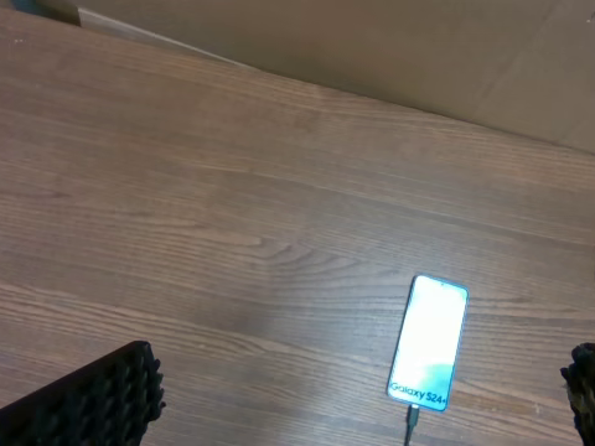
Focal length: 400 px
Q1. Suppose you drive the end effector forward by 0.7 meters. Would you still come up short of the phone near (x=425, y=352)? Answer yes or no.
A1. No.

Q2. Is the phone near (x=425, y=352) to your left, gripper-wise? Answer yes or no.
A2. No.

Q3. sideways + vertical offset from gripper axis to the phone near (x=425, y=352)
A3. 0.089 meters right, then 0.295 meters down.

